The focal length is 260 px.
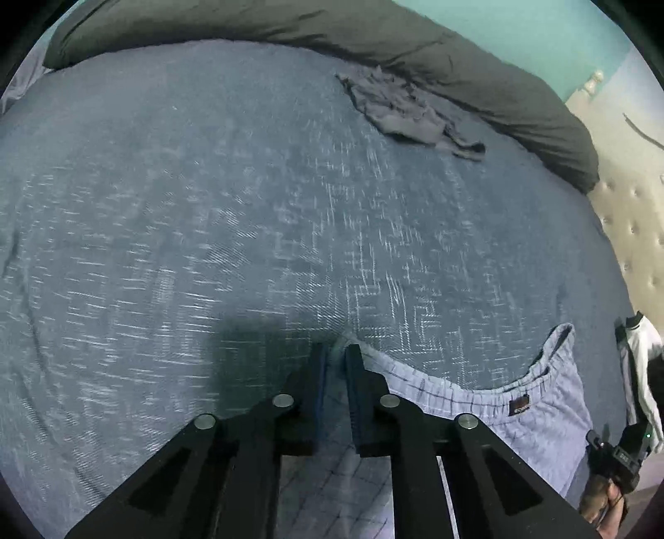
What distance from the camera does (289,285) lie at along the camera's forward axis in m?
0.144

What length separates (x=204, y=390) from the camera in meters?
0.106

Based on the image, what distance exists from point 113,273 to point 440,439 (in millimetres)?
176

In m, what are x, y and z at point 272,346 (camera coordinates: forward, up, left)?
(0.127, -0.033, 0.031)

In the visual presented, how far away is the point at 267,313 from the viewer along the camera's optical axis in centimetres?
13.3

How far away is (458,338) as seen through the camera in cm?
16.7

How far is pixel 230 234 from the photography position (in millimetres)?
144

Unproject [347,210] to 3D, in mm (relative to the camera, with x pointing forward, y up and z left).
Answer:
(183, 53, -11)

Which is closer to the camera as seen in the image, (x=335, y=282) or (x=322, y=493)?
(x=322, y=493)

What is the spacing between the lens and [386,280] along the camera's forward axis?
0.167 m

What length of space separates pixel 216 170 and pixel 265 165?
0.038 metres

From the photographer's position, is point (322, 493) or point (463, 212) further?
point (463, 212)

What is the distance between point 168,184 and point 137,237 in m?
0.046

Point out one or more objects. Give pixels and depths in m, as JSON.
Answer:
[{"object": "bed", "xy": [207, 207], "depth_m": 0.146}, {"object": "checked shorts", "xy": [535, 410], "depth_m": 0.152}]

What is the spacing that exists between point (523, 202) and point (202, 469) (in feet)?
1.640

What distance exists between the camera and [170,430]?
9.0cm

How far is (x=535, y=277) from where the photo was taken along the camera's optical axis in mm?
247

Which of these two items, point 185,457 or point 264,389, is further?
point 264,389
